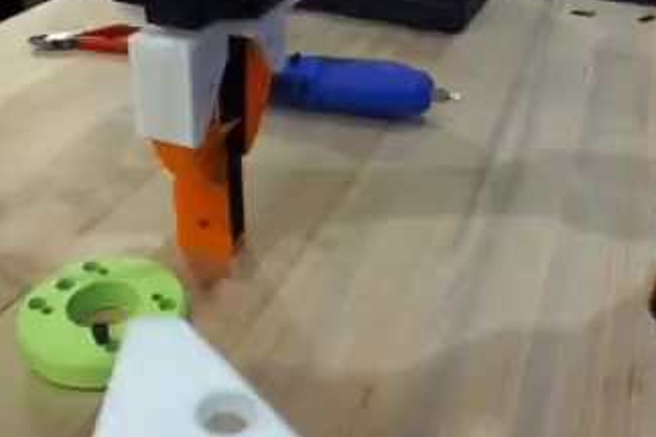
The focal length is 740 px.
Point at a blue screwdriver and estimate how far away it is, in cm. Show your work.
Location: (366, 88)
Opposite edges: (361, 115), (365, 60)
Apparent size = √((365 − 361)² + (115 − 60)²) = 55 px
True size ≈ 4.4 cm
Distance = focal length × true size / apparent size = 740 × 4.4 / 55 = 59.2 cm
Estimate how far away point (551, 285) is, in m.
0.448
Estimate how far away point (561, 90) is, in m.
0.680
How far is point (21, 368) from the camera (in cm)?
38.3
